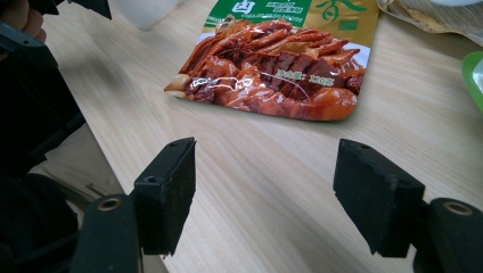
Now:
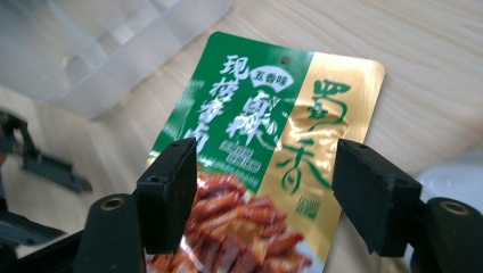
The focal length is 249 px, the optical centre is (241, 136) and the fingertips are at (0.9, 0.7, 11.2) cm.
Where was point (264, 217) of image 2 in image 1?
[312, 37]
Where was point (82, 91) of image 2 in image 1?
out of view
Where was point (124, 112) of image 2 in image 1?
[174, 19]
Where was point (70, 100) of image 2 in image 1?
out of view
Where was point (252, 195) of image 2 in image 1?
[299, 27]
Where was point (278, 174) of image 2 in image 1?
[319, 11]
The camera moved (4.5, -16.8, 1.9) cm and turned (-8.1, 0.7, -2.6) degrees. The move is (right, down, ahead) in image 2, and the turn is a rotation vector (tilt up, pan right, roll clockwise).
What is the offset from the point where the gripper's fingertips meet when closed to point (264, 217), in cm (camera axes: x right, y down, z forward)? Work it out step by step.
Match in image 1: (312, 37)
Lens distortion: small
Corrected for the turn = (312, 37) rotated by (8.1, -0.7, 2.6) degrees = (319, -2)
Disparity in y = -2 - 217 = -219 px
Pixels from centre = -2 - 136 = -138 px
Depth = (focal length × move down - pixels from centre × move ahead) / disparity = (249 × (-16.8) - (-138) × 1.9) / (-219) = (-4183.2 - (-262.2)) / (-219) = -3921 / (-219) = 17.9 cm
Right of the camera = (x - centre x) × depth / focal length = (264 - 241) × 17.9 / 249 = 1.7 cm
Down from the camera = (y - centre y) × depth / focal length = (217 - 136) × 17.9 / 249 = 5.8 cm
Offset = (right, down, depth) - fingertips = (1.7, 5.8, 17.9) - (0.9, 0.7, 11.2) = (0.8, 5.1, 6.7) cm
Between the fingers? no
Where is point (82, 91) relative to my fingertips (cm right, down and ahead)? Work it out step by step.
Match in image 1: out of view, so can't triangulate
Estimated depth ≈ 23.1 cm
Right of the camera ≈ -14.9 cm
Down from the camera ≈ -4.2 cm
Offset = (right, down, depth) - fingertips = (-14.9, -4.2, 23.1) - (0.9, 0.7, 11.2) = (-15.8, -4.9, 11.9) cm
Between the fingers? no
